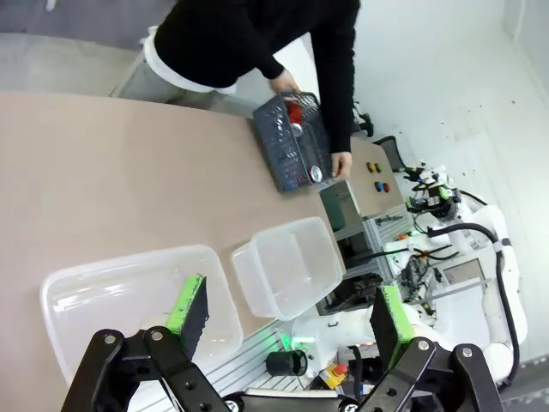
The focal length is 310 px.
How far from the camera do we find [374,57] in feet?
9.689

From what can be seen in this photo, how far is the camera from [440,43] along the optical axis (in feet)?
8.816

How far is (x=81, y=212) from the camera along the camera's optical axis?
491 mm

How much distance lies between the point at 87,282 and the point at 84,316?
0.059 meters

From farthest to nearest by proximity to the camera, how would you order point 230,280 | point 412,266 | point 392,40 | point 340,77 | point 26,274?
point 392,40, point 412,266, point 340,77, point 230,280, point 26,274

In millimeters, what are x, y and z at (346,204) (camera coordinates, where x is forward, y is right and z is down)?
(1926, 458, -36)

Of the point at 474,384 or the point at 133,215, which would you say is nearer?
the point at 474,384

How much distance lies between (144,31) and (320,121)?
5.904 feet

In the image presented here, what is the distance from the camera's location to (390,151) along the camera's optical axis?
327.4 cm

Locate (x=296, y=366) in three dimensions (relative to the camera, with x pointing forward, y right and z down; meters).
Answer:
(0.835, 0.065, 0.456)

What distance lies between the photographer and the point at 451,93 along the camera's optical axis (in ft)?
9.385

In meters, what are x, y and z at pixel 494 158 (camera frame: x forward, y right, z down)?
(2.631, 2.283, -0.540)

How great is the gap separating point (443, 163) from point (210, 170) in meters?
3.006

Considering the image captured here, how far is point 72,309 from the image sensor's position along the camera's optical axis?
0.420m

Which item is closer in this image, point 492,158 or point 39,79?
point 39,79

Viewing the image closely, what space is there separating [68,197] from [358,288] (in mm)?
2041

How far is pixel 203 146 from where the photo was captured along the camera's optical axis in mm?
790

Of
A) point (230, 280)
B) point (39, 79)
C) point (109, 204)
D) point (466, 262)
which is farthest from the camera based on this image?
point (466, 262)

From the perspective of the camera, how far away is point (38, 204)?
0.428 m

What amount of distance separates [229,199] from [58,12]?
192.8cm

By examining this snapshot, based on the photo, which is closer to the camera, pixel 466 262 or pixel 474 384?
pixel 474 384

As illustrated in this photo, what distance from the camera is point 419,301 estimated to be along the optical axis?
1.924 meters

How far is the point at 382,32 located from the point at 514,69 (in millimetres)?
1539
